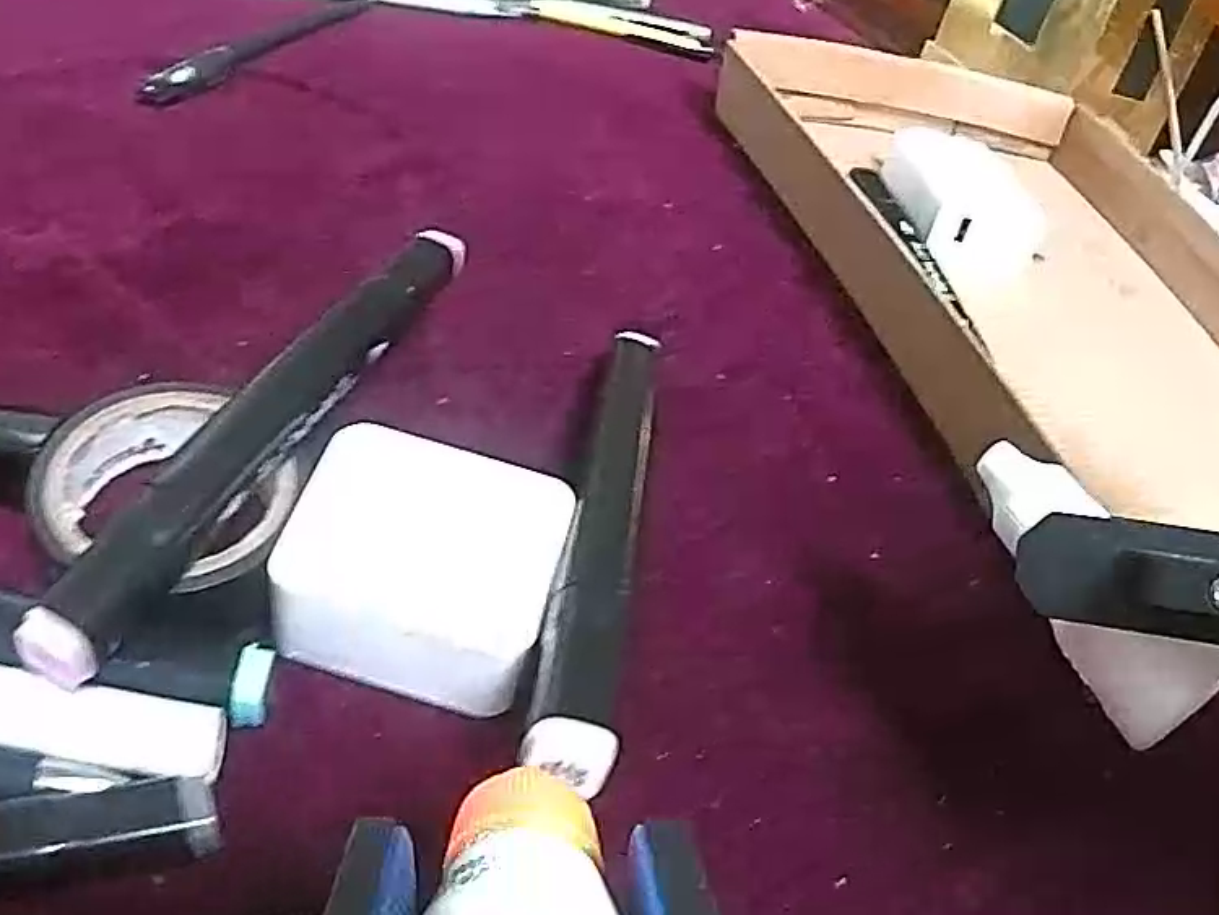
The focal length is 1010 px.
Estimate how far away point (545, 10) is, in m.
0.425
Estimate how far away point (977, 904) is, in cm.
18.3
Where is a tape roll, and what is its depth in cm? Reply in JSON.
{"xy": [127, 429], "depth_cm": 19.9}
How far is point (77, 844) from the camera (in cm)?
14.6
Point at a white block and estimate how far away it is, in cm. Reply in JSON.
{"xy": [416, 555], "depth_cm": 18.2}
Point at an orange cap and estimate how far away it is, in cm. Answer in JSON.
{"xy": [525, 797], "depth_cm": 12.6}
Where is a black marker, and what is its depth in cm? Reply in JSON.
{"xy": [145, 548], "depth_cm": 16.3}
